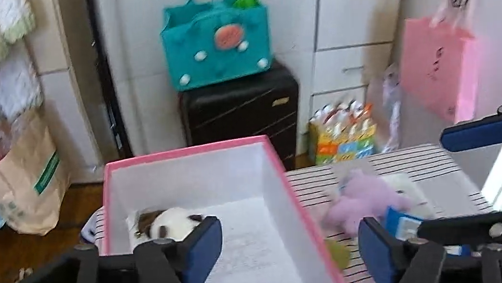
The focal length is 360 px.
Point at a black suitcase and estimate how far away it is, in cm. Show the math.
Location: (241, 105)
Edge pixels: (179, 108), (298, 115)
Size in pixels = √((298 − 179)² + (115 − 108)²) = 119 px
Real size ≈ 36.2 cm
Distance = focal length × real size ÷ size in pixels = 360 × 36.2 ÷ 119 = 109.5 cm
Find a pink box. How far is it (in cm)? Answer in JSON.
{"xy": [309, 227], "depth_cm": 34.4}
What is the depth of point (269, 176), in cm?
44.6
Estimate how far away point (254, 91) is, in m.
1.008
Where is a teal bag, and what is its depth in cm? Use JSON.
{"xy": [214, 46], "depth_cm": 92.1}
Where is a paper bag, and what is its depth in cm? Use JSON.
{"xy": [24, 176], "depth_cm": 87.5}
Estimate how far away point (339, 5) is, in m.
1.173
